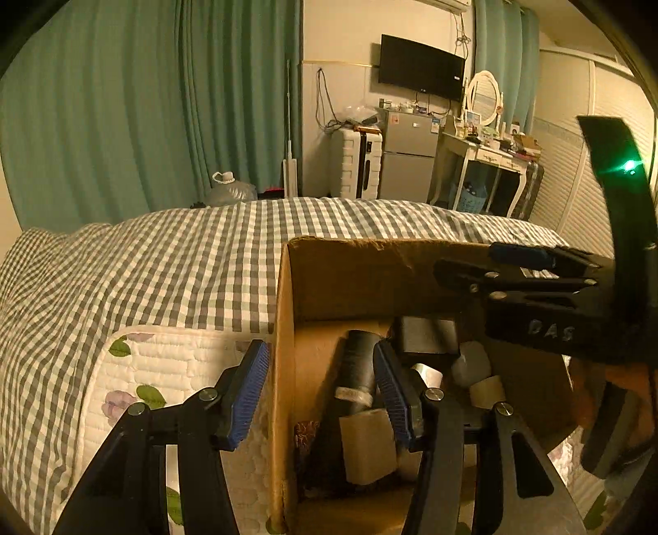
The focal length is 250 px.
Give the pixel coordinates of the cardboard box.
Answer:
[284,371]

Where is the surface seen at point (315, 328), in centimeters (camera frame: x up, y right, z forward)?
(-4.5, -0.3, 24.3)

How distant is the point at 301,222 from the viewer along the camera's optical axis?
35.4 cm

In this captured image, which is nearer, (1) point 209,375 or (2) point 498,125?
(1) point 209,375

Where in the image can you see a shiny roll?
(427,374)

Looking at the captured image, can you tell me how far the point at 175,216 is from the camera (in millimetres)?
379

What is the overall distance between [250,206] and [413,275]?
0.964ft

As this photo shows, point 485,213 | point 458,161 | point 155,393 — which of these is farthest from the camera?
point 485,213

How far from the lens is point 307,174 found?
195.1 cm

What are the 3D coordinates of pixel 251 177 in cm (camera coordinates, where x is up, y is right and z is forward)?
(86.8, -56.0, 194.4)

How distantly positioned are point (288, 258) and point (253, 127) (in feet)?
6.340

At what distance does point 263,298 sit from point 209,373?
99 mm

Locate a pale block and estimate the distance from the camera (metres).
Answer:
(366,447), 0.140 metres

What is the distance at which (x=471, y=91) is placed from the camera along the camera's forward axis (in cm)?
132.8

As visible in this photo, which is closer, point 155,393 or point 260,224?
point 155,393

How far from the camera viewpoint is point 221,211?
1.278ft

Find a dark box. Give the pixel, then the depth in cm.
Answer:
[427,335], 21.1 cm

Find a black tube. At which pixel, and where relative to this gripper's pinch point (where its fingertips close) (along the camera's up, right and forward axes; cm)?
(356, 366), offset (-3.6, 3.2, 7.4)

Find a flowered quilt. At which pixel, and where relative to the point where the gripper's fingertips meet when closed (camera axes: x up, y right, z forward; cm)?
(165,371), offset (-4.8, -14.3, 6.4)

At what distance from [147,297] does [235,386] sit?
0.238 meters

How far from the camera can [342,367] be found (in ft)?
0.691

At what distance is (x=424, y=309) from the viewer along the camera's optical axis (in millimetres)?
254

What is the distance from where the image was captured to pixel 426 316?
25.8 centimetres
